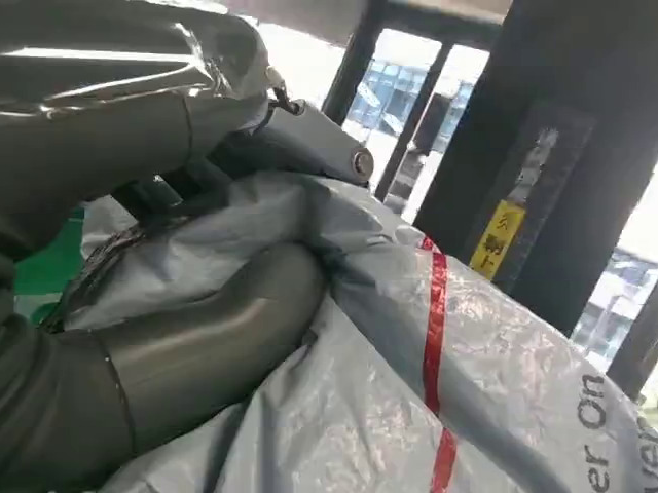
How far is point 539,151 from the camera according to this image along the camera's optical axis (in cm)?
35.2

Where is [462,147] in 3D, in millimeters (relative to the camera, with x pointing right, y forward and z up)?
(117, 382, 87)

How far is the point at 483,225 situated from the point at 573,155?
0.09 metres

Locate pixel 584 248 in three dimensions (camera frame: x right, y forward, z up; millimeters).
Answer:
(195, 328, -1)

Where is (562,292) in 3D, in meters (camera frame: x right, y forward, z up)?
(0.179, 0.330, -0.035)

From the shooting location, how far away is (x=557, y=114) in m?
0.35

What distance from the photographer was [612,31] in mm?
341

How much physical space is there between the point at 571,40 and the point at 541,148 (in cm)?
9.3

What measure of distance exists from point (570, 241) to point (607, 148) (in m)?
0.08

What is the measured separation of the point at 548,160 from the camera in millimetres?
348

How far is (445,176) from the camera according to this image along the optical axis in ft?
1.26

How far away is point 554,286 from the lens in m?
0.33

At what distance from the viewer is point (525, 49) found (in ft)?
1.21

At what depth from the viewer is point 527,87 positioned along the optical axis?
0.36 metres

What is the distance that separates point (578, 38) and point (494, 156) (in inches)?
4.54

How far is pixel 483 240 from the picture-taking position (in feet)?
1.19
